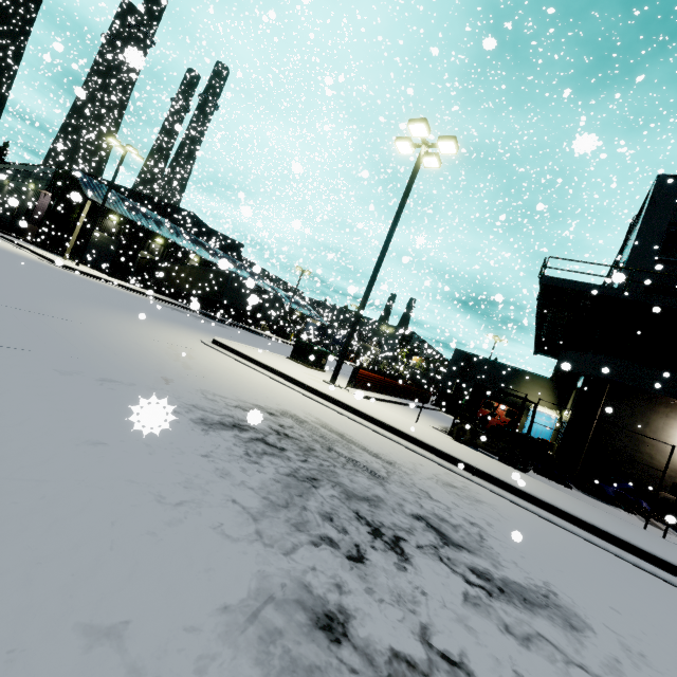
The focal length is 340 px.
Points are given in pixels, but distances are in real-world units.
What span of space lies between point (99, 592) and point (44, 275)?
16861mm

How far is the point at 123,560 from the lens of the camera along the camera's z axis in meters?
1.89

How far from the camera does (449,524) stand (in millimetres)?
4281

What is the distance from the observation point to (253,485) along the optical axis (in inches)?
131

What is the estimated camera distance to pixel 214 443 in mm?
3895

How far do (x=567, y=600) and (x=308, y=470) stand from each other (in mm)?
3033

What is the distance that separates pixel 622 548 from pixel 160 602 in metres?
7.82

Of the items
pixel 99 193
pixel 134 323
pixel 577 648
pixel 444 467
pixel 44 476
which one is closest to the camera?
pixel 44 476

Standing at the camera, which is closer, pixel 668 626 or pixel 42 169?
pixel 668 626

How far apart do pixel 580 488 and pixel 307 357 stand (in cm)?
1142

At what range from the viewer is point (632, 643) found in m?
3.15

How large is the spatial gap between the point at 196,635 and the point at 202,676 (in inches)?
7.4

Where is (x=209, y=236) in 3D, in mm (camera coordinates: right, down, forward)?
(-16623, -13203, 43781)

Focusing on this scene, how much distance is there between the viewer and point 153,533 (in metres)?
2.17

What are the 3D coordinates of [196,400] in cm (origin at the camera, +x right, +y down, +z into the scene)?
(-222, 96, 528)

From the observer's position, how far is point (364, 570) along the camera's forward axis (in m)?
2.64

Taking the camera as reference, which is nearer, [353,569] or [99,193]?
[353,569]

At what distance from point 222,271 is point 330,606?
30.8m

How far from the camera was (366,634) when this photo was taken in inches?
80.2

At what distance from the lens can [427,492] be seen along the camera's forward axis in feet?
17.2

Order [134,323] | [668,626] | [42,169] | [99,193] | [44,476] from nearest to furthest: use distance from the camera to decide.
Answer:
[44,476]
[668,626]
[134,323]
[99,193]
[42,169]

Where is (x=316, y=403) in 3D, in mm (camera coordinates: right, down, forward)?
(-586, 1758, 9148)

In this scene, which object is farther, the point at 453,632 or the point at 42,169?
the point at 42,169
